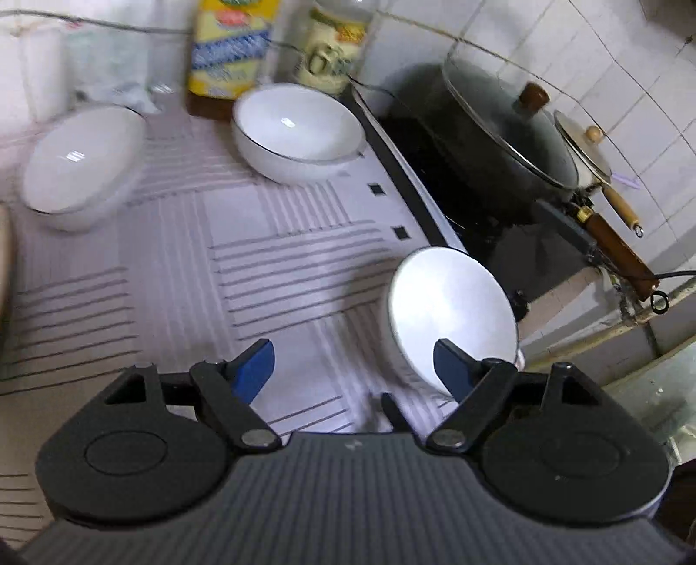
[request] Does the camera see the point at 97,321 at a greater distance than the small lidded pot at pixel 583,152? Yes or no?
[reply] no
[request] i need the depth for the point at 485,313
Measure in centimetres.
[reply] 25.5 centimetres
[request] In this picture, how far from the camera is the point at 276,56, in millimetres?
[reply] 341 millimetres
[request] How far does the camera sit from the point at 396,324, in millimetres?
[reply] 196 millimetres
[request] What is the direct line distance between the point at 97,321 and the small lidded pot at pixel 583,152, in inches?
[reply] 31.9 inches
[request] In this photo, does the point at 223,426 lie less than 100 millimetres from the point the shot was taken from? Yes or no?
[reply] yes
